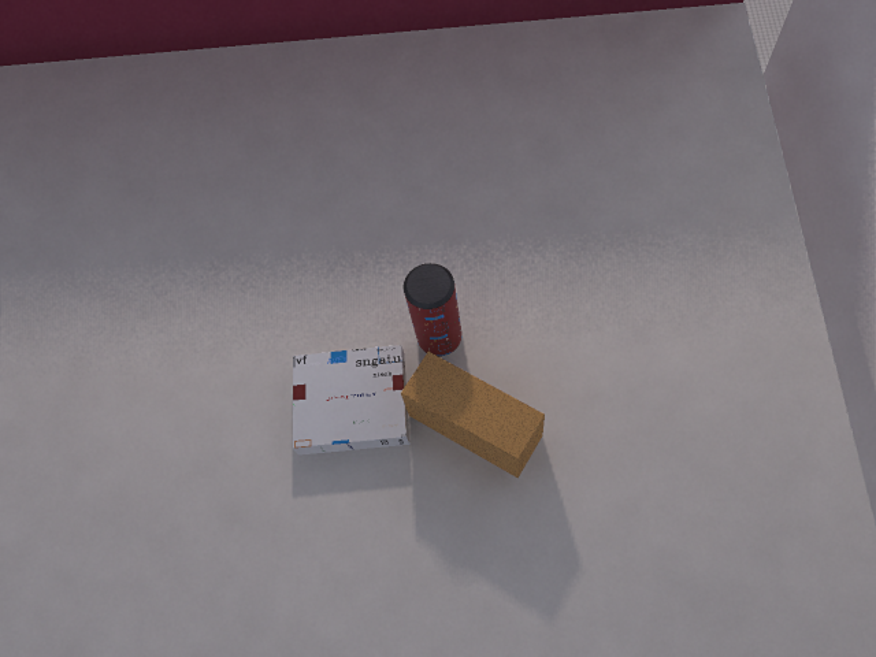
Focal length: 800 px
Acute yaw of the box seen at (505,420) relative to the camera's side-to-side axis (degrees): 32
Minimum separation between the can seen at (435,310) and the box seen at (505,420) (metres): 0.024
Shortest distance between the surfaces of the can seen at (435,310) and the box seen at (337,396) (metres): 0.019
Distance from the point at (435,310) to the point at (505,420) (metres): 0.133
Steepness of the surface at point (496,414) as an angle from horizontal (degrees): 0
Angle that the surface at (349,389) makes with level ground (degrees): 0
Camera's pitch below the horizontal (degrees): 65
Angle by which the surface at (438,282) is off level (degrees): 0
